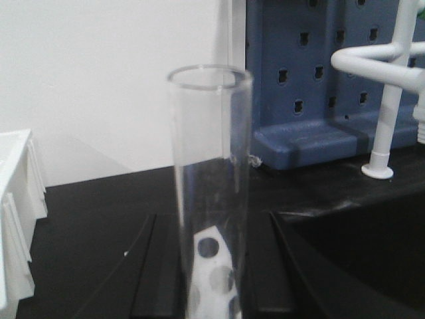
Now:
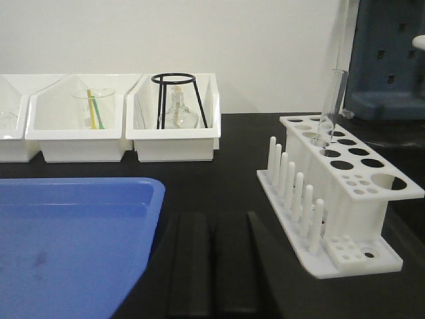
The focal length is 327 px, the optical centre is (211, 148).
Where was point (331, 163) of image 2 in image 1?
out of view
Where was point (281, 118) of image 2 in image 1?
hidden
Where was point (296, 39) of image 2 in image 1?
[166, 62]
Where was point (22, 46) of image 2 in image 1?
out of view
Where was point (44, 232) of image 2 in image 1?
out of view
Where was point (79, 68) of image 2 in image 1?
out of view
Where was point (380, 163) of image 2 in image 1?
out of view
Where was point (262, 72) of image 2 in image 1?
[123, 114]
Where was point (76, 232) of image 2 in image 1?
out of view
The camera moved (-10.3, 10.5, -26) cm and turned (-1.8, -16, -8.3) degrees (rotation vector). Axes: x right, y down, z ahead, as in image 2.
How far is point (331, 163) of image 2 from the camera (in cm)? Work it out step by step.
In image 1: out of view, so can't triangulate
Depth by eye ~ 35.5 cm
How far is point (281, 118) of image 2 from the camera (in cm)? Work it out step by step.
In image 1: hidden, so can't triangulate
Depth by eye ~ 48.7 cm
